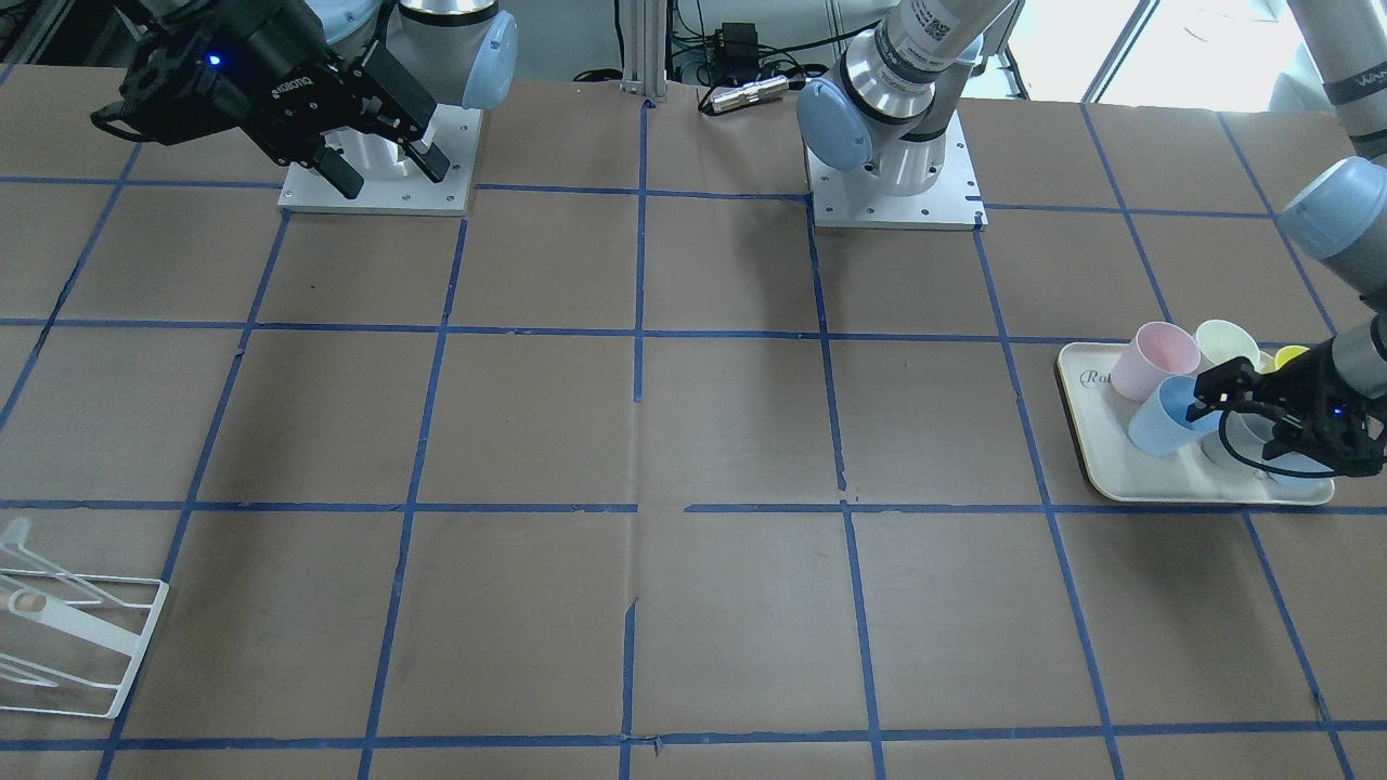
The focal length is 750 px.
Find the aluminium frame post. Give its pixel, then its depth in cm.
(644, 21), 108.8 cm
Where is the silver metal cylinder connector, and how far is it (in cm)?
(772, 89), 119.9 cm
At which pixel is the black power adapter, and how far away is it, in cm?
(739, 40), 227.5 cm
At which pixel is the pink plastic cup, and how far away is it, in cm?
(1158, 351), 93.4 cm
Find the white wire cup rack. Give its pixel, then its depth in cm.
(122, 610), 77.0 cm
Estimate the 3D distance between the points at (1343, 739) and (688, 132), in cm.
108.0
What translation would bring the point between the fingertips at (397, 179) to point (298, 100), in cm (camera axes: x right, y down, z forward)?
-3.9, -3.3, -7.0
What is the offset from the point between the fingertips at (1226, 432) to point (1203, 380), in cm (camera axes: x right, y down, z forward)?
-5.3, -5.7, -4.1
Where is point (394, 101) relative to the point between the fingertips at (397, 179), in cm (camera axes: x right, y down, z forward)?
3.4, -2.5, -9.0
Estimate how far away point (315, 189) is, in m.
1.04
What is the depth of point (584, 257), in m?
1.03
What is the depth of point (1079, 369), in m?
0.97
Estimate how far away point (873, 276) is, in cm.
103.7
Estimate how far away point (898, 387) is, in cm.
94.9
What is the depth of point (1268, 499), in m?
0.89
